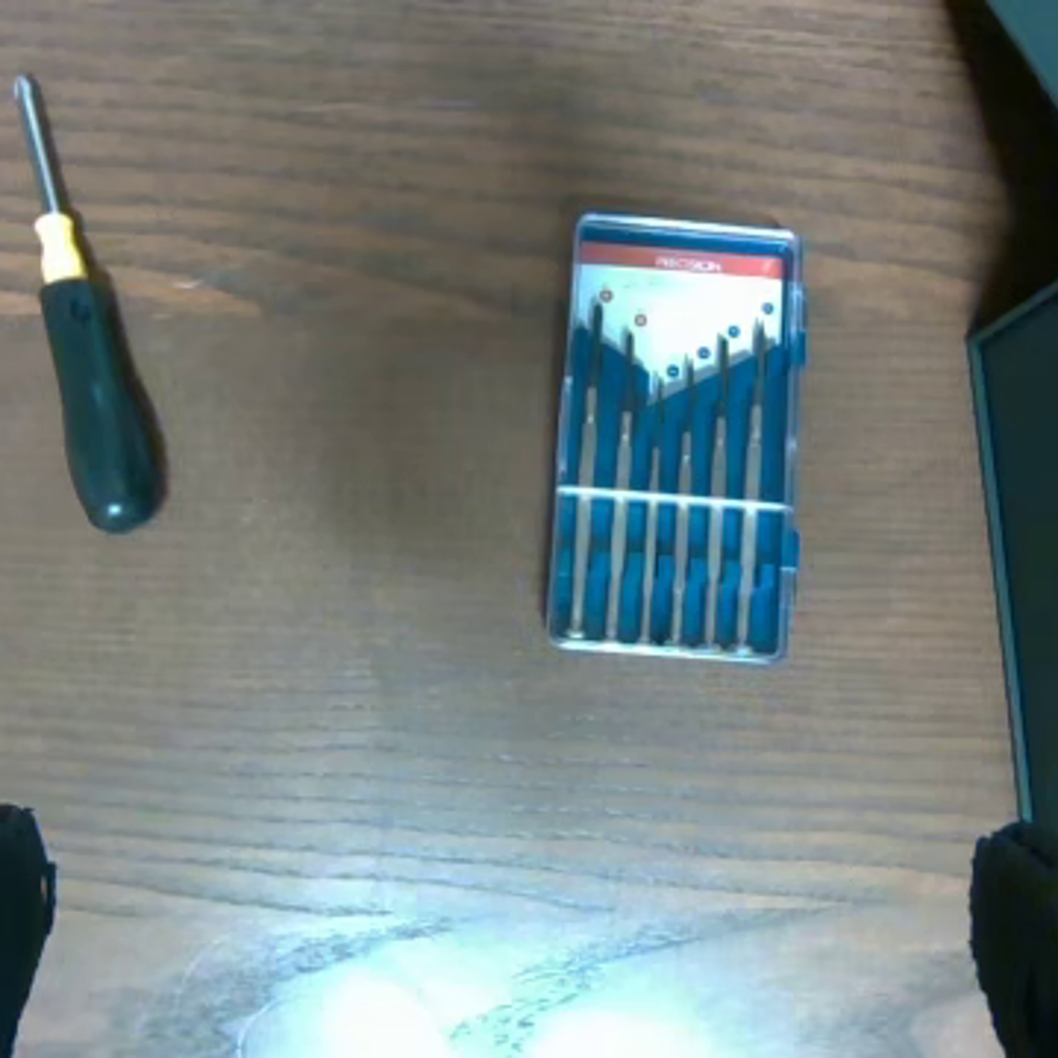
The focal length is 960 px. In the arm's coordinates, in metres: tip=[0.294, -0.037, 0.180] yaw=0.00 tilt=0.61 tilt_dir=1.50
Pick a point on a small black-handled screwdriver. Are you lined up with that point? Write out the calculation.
Small black-handled screwdriver: pixel (86, 327)
Where the gripper would land if it went straight down: (484, 737)
Error right in the picture ≈ -0.119 m
Error up in the picture ≈ 0.117 m
Picture right, in the arm's axes = (cos(yaw), sin(yaw)) = (cos(0.00), sin(0.00)) = (1.000, 0.000)
Picture up, in the arm's axes = (-sin(yaw), cos(yaw)) = (0.000, 1.000)
Move = error right · picture right + error up · picture up = -0.119 · (1.000, 0.000) + 0.117 · (0.000, 1.000) = (-0.119, 0.117) m
New position = tip + move = (0.294, -0.037) + (-0.119, 0.117) = (0.175, 0.080) m
Distance to move = √((-0.119)² + 0.117²) = 0.167 m
Lined up (within 0.02 m)? 0.167 ≥ 0.02, so no
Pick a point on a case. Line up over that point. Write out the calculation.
Case: pixel (680, 439)
Where the gripper would land if it went straight down: (484, 737)
Error right in the picture ≈ 0.057 m
Error up in the picture ≈ 0.089 m
Picture right, in the arm's axes = (cos(yaw), sin(yaw)) = (cos(0.00), sin(0.00)) = (1.000, 0.000)
Picture up, in the arm's axes = (-sin(yaw), cos(yaw)) = (0.000, 1.000)
Move = error right · picture right + error up · picture up = 0.057 · (1.000, 0.000) + 0.089 · (0.000, 1.000) = (0.057, 0.089) m
New position = tip + move = (0.294, -0.037) + (0.057, 0.089) = (0.351, 0.052) m
Distance to move = √(0.057² + 0.089²) = 0.106 m
Already lined up (within 0.02 m)? 0.106 ≥ 0.02, so no
